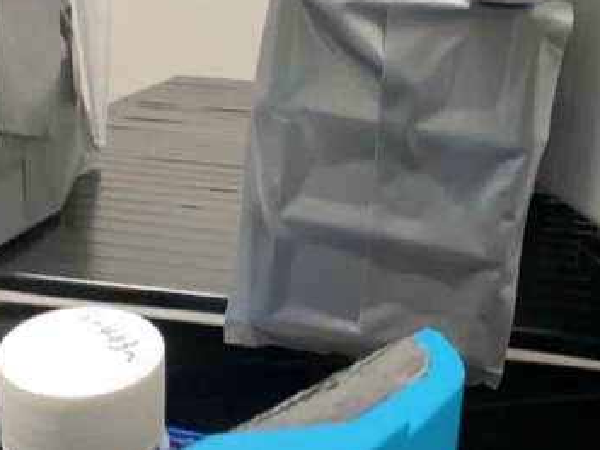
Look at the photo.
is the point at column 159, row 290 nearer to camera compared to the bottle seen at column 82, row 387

nope

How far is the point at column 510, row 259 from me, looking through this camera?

22.7 centimeters

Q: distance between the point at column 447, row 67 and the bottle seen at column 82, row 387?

12.9 centimeters

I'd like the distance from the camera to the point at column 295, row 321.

25.0 centimeters

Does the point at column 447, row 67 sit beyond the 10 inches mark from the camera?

nope

